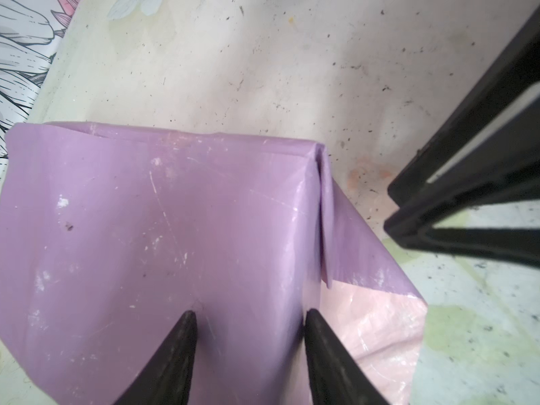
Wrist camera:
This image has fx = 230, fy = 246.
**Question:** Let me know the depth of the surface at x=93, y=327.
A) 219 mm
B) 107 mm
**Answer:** B)

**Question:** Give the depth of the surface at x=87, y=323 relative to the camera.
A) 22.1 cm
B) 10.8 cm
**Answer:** B)

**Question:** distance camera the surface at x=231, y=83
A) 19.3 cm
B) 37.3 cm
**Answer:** A)

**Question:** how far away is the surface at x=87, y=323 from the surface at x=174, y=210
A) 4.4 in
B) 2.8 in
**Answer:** B)

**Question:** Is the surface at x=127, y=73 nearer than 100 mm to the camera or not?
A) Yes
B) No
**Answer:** B)

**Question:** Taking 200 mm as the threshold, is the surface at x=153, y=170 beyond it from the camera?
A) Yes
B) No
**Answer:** B)

